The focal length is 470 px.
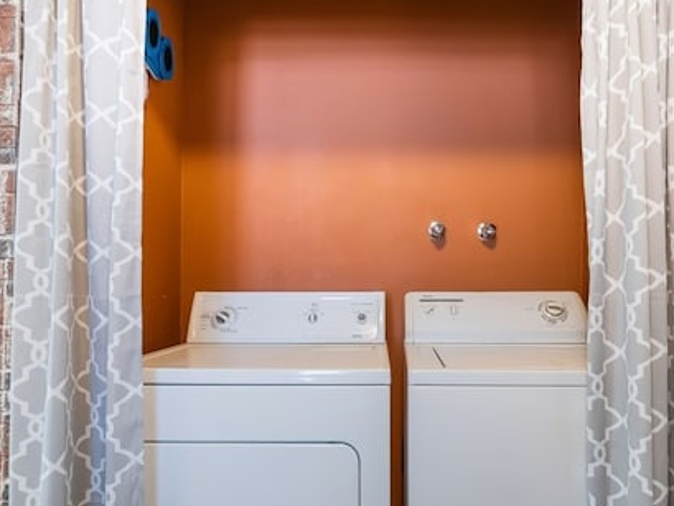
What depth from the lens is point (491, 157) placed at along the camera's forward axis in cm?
204

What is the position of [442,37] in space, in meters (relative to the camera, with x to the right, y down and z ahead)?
(0.47, -0.95, 2.07)

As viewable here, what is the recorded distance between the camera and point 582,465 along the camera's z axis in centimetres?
123

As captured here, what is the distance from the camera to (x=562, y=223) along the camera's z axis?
202 centimetres

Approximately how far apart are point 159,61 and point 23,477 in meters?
1.35

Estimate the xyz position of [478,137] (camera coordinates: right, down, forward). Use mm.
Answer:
(627, -505, 2047)

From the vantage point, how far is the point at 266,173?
2.11 meters

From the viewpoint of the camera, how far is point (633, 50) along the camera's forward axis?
1195 mm

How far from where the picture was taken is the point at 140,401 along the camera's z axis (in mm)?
1291

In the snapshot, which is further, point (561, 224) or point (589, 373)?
point (561, 224)

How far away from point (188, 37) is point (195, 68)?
140 mm

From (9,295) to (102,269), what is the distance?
30 centimetres

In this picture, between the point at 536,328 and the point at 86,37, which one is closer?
the point at 86,37

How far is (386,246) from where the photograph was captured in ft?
6.81

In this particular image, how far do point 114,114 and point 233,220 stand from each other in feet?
2.80

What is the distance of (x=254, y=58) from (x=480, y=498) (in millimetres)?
1913

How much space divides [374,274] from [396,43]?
3.34 feet

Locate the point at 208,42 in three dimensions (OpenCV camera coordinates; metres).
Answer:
(-0.56, -0.93, 2.14)

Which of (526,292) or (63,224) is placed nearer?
(63,224)

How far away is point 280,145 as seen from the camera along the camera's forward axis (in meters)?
2.11

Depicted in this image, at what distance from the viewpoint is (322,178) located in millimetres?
2094
